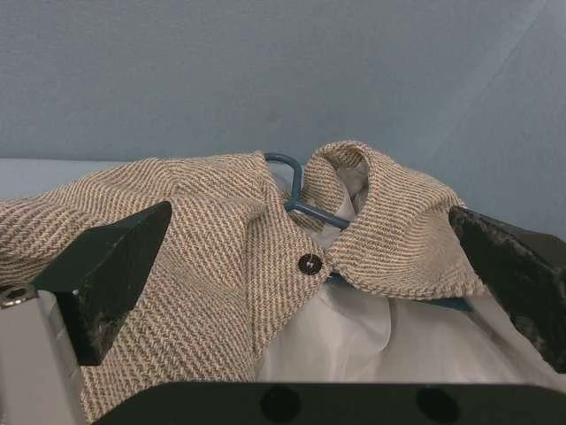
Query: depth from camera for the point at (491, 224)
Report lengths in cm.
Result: 10.3 centimeters
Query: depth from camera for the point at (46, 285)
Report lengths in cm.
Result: 7.4 centimeters
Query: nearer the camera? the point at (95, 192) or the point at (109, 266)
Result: The point at (109, 266)
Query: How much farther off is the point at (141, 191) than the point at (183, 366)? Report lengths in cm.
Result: 10.4 centimeters
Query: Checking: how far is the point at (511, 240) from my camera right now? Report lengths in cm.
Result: 9.3 centimeters
